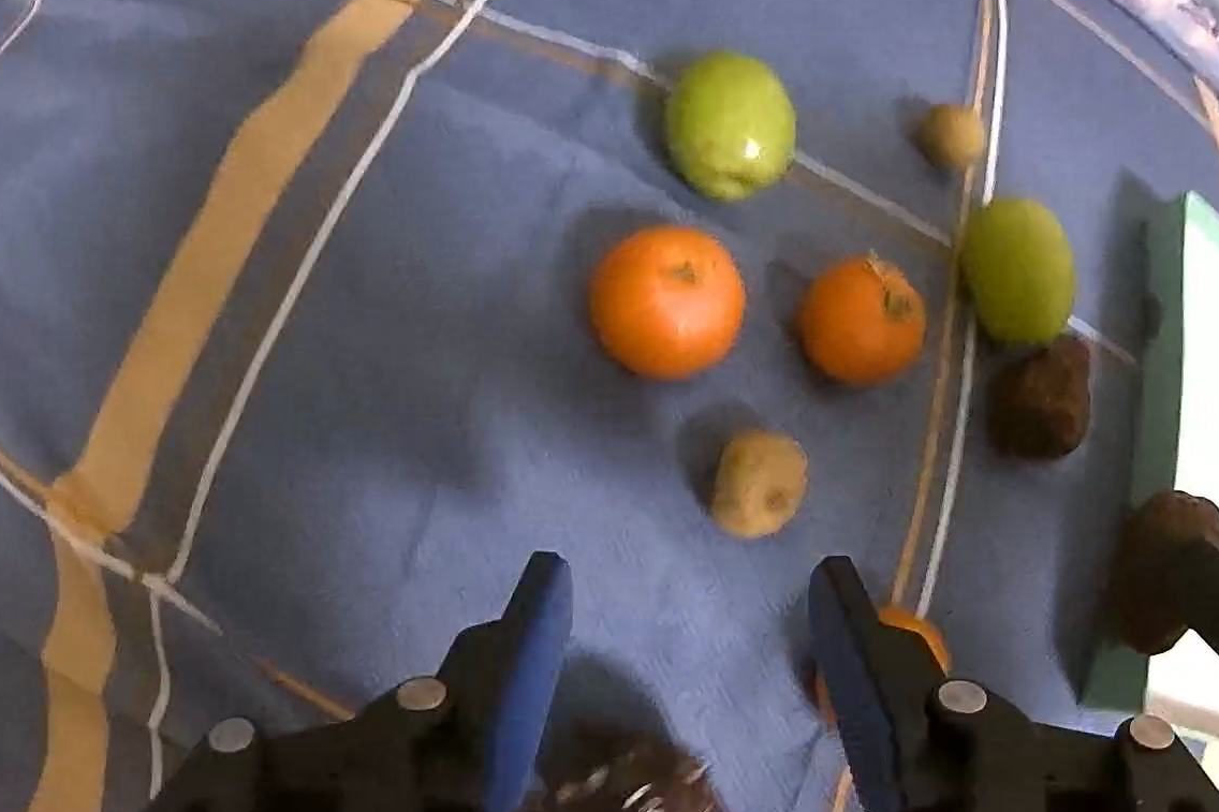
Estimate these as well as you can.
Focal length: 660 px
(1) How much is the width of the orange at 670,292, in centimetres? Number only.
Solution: 4.0
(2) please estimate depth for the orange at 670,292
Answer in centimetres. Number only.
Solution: 16.2
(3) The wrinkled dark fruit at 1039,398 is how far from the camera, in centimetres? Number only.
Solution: 19.1
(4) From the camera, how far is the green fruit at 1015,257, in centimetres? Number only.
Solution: 19.3
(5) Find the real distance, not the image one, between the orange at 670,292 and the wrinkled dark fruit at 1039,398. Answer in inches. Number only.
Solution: 4.9
